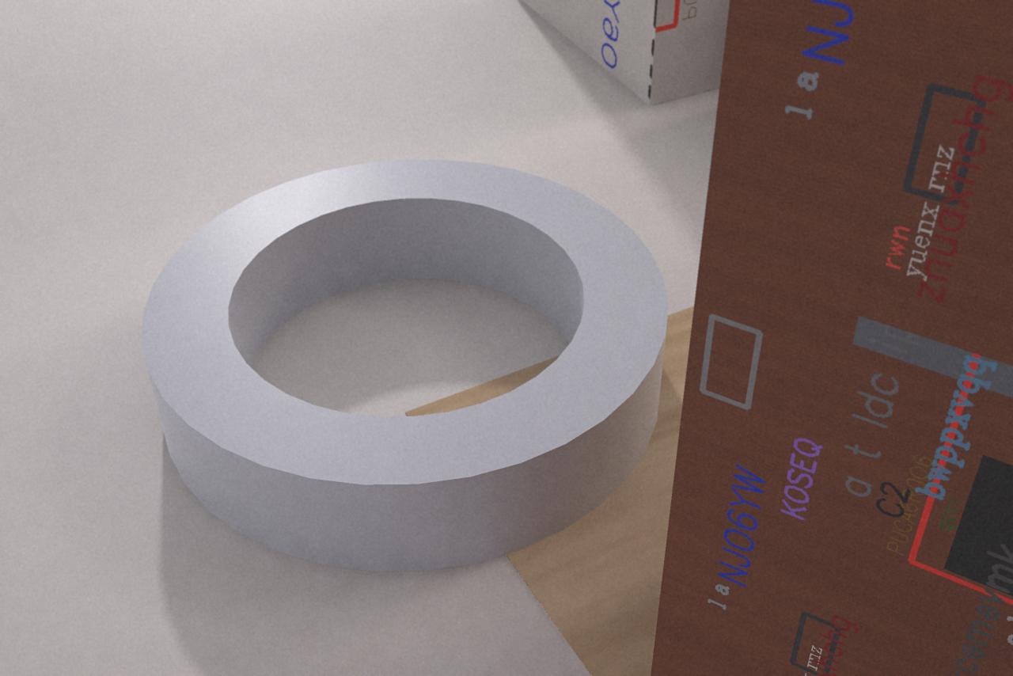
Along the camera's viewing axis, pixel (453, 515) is 22.4 centimeters out.
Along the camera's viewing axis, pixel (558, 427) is 22.8 centimeters out.
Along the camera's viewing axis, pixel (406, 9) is 42.7 centimeters out.
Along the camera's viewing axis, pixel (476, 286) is 30.2 centimeters out.
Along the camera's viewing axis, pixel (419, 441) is 22.5 centimeters out.
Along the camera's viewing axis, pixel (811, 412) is 14.0 centimeters out.
